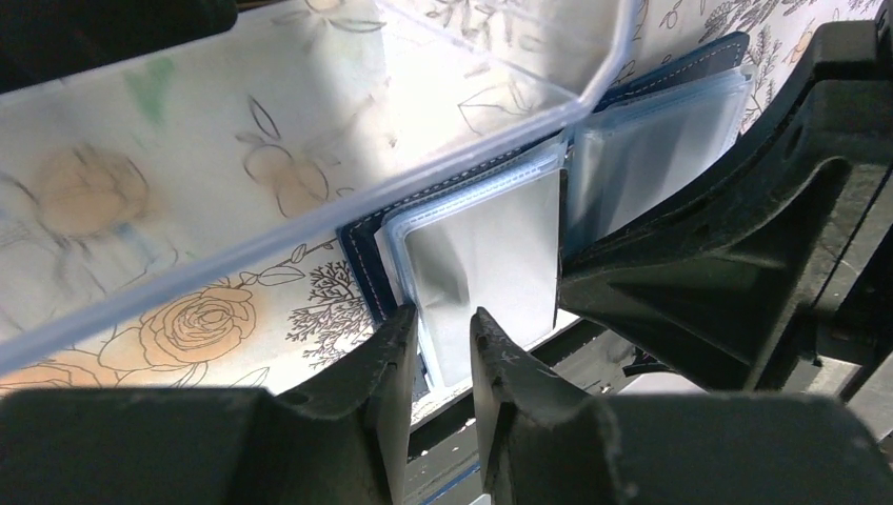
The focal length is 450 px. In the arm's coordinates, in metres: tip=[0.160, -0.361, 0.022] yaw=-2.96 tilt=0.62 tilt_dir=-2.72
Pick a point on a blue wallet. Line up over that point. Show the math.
Blue wallet: pixel (717, 57)
Spot straight below the gripper: (437, 309)
Offset right in the picture ≈ 0.125 m
Offset up in the picture ≈ 0.058 m
Picture right, in the arm's axes = (cos(yaw), sin(yaw)) = (cos(-2.96), sin(-2.96)) = (-0.984, -0.181)
Picture up, in the arm's axes = (-sin(yaw), cos(yaw)) = (0.181, -0.984)
Move = offset right × picture right + offset up × picture up = 0.125 × (-0.984, -0.181) + 0.058 × (0.181, -0.984) = (-0.113, -0.080) m
New position = tip + move = (0.160, -0.361) + (-0.113, -0.080) = (0.047, -0.441) m
Length of the move = √((-0.113)² + (-0.080)²) = 0.138 m
Already lined up (within 0.02 m)? 0.138 ≥ 0.02, so no
